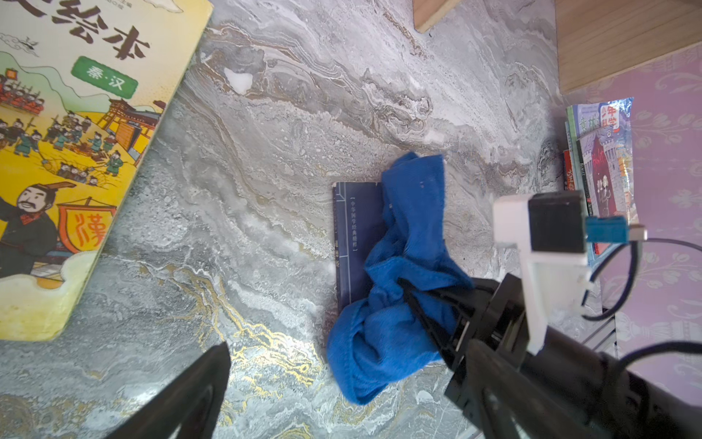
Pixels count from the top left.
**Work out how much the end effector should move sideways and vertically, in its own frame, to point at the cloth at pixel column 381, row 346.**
3 centimetres to the right / 10 centimetres down

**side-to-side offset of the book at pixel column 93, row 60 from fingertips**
16 centimetres to the left

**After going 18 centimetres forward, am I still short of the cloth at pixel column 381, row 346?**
nope

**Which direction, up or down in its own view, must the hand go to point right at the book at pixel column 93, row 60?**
up

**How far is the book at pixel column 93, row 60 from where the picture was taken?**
approx. 16 centimetres

